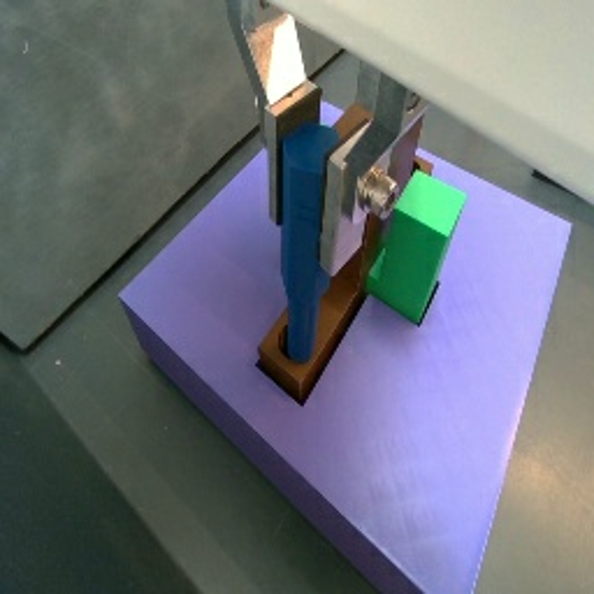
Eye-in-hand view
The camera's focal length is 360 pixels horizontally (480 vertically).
**Question:** The spot at (x=342, y=172) — depth? Reply in plain English.
**Answer:** It's roughly 4.5 inches from the lens.

**Question:** The spot at (x=279, y=254) — depth? Reply in plain English.
**Answer:** It's roughly 9.9 inches from the lens.

**Question:** The spot at (x=281, y=223) — depth? Reply in plain English.
**Answer:** It's roughly 5.9 inches from the lens.

**Question:** The spot at (x=172, y=54) — depth? Reply in plain English.
**Answer:** It's roughly 14.1 inches from the lens.

**Question:** The spot at (x=377, y=154) — depth? Reply in plain English.
**Answer:** It's roughly 4.3 inches from the lens.

**Question:** The spot at (x=133, y=506) — depth? Reply in plain English.
**Answer:** It's roughly 8.9 inches from the lens.

**Question:** What is the distance between the camera and the spot at (x=432, y=560)? Reply in plain English.
**Answer:** Around 6.4 inches.

